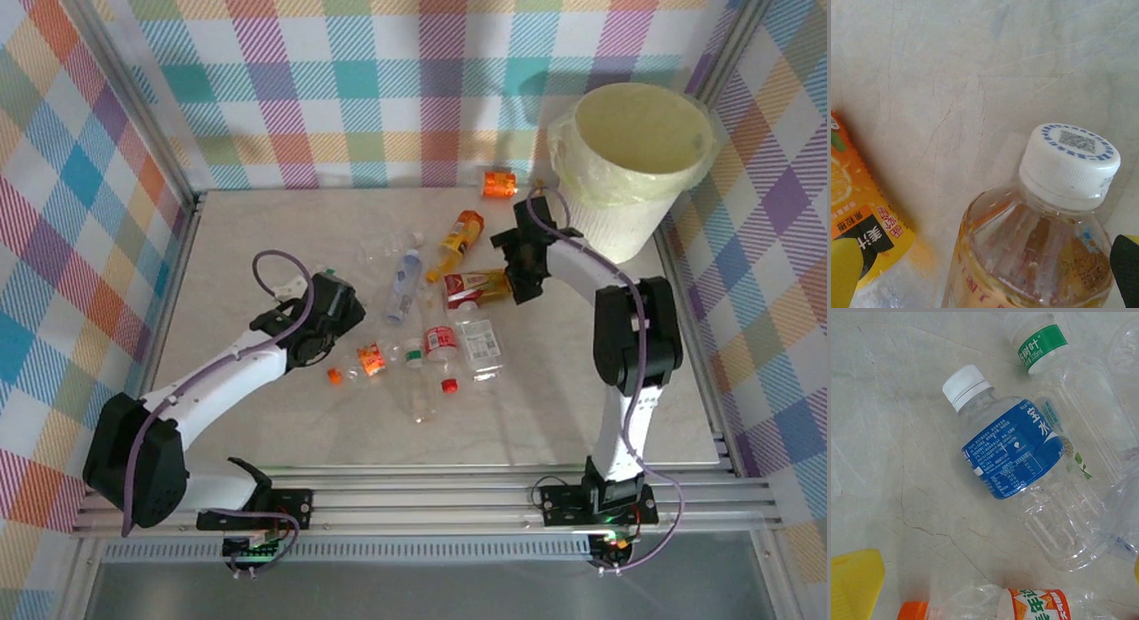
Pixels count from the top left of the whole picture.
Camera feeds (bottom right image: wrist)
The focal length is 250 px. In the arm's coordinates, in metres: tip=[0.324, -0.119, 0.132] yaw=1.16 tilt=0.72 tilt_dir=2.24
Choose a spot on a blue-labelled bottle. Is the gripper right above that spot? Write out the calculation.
Blue-labelled bottle: at (1014, 450)
Spot straight below the gripper: (953, 535)
Gap right in the image ≈ 0.025 m
Gap up in the image ≈ 0.056 m
Image right, in the arm's axes = (cos(yaw), sin(yaw)) = (cos(1.16), sin(1.16)) = (0.399, 0.917)
Image up, in the arm's axes = (-sin(yaw), cos(yaw)) = (-0.917, 0.399)
Move = gap right × image right + gap up × image up = 0.025 × (0.399, 0.917) + 0.056 × (-0.917, 0.399) = (-0.041, 0.045) m
Target = tip + move = (0.324, -0.119) + (-0.041, 0.045) = (0.283, -0.074) m
Distance to move = √((-0.041)² + 0.045²) = 0.061 m
Lined up (within 0.02 m)? 0.061 ≥ 0.02, so no
